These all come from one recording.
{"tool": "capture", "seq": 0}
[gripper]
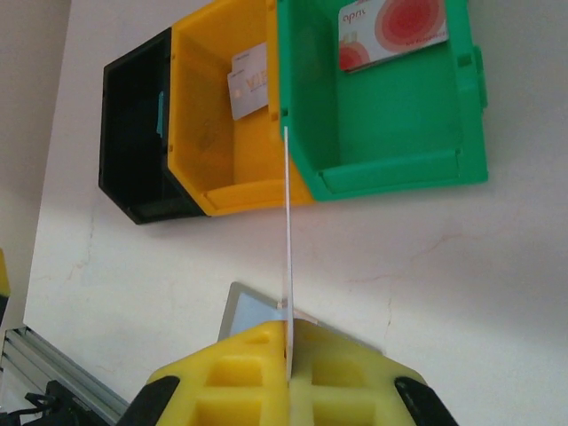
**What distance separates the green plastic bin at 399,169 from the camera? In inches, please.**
9.0

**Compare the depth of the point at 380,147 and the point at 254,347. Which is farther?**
point at 380,147

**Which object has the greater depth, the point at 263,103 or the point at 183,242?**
point at 183,242

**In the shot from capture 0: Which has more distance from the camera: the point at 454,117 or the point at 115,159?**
point at 115,159

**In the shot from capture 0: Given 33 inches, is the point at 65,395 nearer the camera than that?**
yes

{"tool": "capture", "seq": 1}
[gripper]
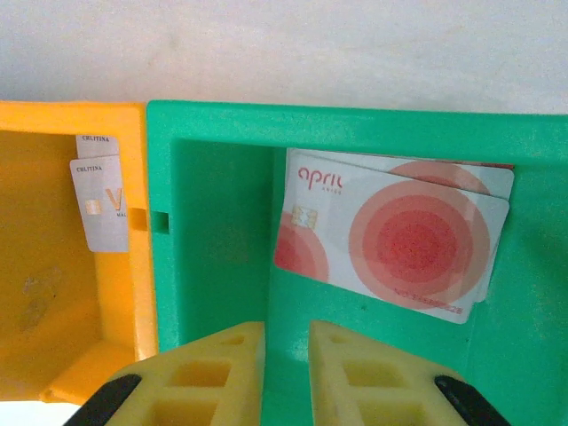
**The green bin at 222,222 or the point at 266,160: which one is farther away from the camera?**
point at 266,160

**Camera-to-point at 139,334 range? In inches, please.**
4.7

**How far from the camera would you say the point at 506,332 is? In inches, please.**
4.8

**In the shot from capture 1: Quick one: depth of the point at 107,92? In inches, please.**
7.7

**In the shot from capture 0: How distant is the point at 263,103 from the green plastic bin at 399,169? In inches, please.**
6.5

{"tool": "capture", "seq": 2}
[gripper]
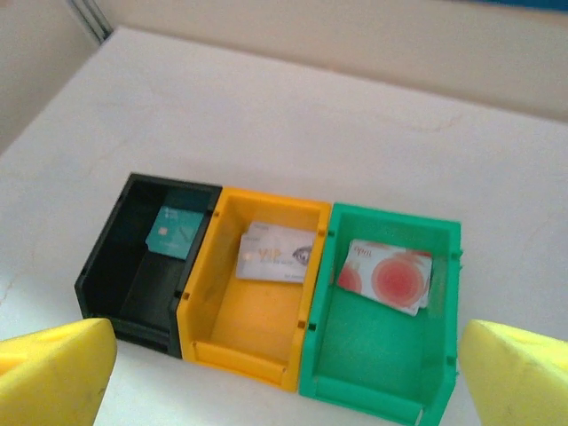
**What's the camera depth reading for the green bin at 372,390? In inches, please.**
11.8

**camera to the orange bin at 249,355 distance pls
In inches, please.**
13.1

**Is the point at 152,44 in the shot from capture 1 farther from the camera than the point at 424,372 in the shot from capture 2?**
no

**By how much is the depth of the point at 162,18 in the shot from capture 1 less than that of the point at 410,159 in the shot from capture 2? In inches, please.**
10.8

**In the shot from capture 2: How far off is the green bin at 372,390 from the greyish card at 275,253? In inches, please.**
6.8

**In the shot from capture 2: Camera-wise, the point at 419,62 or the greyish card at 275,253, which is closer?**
greyish card at 275,253

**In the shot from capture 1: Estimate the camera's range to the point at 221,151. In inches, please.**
4.7

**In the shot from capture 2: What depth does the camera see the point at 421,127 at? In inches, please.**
18.4

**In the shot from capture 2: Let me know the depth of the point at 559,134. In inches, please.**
17.0

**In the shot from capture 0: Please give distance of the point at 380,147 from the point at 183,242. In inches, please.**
9.8

